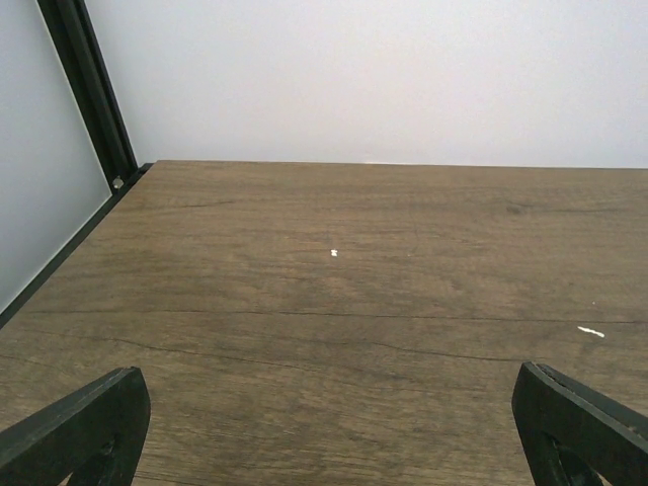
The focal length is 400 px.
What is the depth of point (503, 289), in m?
0.283
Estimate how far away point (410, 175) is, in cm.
42.4
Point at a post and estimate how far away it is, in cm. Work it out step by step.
Location: (86, 91)
Edge pixels: (75, 97), (109, 84)
Span in the image = √((109 − 75)² + (97 − 84)²) = 36 px
Actual span ≈ 3.6 cm
Depth = focal length × actual span ÷ span in the image = 400 × 3.6 ÷ 36 = 40.0 cm
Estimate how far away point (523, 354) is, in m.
0.237
